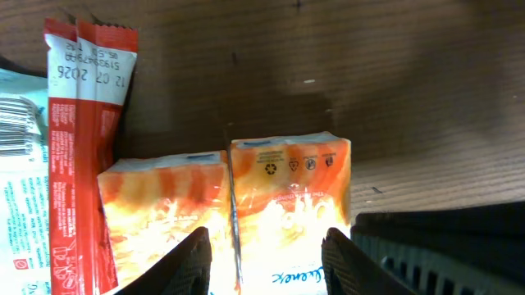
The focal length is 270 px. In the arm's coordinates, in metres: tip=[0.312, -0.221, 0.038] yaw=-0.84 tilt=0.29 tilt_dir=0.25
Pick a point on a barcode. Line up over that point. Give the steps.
Barcode: at (17, 111)
Spot straight below the gripper: (256, 217)
Gap right in the image ≈ -0.092 m
Gap up in the image ≈ 0.045 m
Image right, in the arm's axes = (cos(yaw), sin(yaw)) = (cos(-0.84), sin(-0.84)) = (0.667, -0.745)
Image up, in the arm's axes = (-sin(yaw), cos(yaw)) = (0.745, 0.667)
Move = gap right * image right + gap up * image up = -0.092 * (0.667, -0.745) + 0.045 * (0.745, 0.667) = (-0.028, 0.099) m
Goal = tip + move = (0.312, -0.221) + (-0.028, 0.099) = (0.284, -0.122) m
Length of the move = sqrt((-0.028)^2 + 0.099^2) = 0.103 m
Lined up already (within 0.02 m)? 0.103 >= 0.02, so no
